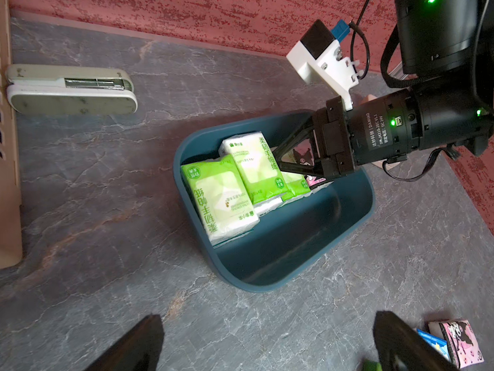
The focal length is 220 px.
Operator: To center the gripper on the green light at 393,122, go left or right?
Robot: right
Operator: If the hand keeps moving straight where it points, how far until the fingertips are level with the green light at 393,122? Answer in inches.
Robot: 5.7 inches
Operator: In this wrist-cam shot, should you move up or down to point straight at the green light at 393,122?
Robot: up
